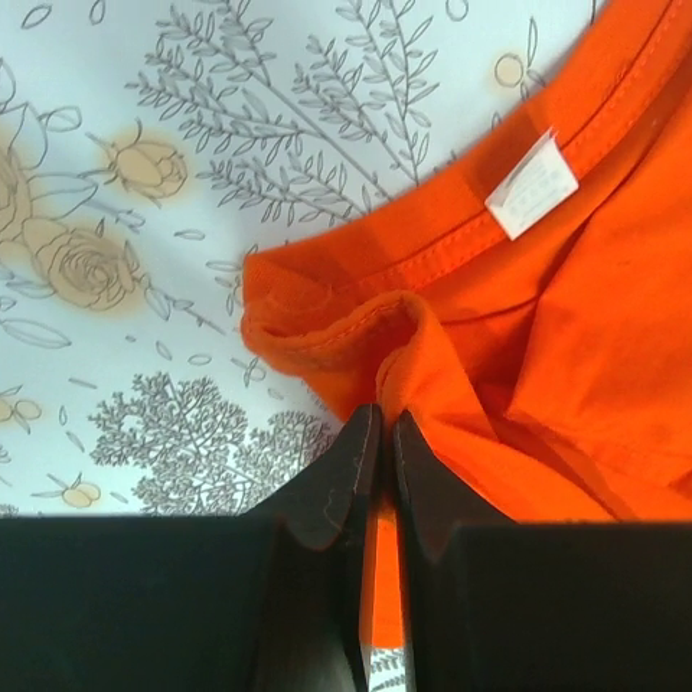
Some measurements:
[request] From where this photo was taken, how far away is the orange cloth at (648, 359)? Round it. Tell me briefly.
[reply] It's roughly 20 cm from the lens.
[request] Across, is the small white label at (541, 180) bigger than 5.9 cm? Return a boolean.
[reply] false
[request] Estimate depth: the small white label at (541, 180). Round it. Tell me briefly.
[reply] Roughly 17 cm.
